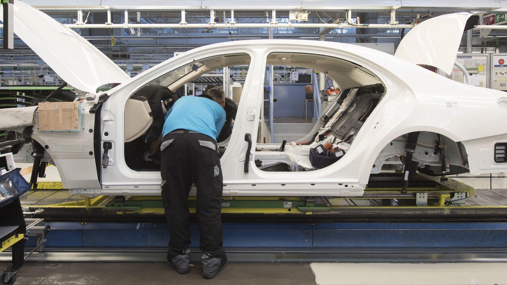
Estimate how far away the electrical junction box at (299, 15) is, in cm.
480.9
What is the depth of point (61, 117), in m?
2.490
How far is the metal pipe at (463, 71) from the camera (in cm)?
311.7
